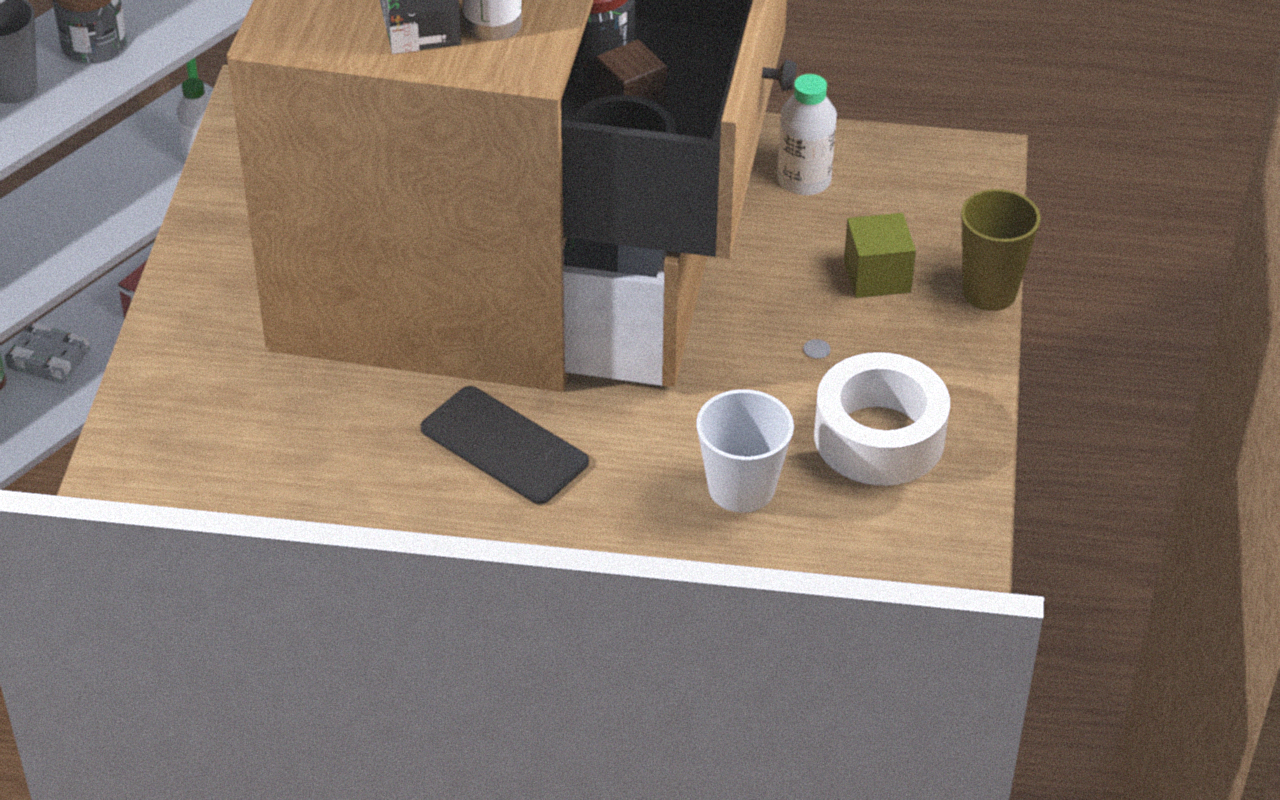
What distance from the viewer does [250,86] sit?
6.996 feet

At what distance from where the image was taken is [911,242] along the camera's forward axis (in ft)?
7.827

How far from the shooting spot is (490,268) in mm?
2229

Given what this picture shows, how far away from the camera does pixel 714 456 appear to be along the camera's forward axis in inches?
85.48

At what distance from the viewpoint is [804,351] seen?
235.8cm

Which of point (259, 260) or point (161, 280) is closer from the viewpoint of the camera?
point (259, 260)

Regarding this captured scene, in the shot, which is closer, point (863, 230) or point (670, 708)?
point (670, 708)

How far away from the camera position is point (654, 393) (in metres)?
2.321

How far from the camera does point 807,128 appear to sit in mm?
2453

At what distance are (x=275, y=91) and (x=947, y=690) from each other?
0.729 metres

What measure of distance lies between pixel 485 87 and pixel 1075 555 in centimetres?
157.1

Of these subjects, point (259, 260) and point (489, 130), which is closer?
point (489, 130)

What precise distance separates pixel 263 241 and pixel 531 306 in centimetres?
24.0

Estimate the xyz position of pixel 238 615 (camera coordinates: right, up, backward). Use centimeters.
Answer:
(-31.8, -17.0, -205.5)

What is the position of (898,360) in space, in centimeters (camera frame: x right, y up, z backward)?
(22.7, 3.5, -228.5)

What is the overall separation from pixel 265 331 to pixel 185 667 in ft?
1.179

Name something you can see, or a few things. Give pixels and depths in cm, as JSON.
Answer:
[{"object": "bottle", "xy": [806, 138], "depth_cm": 246.1}]

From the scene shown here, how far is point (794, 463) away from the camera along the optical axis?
2.263 m
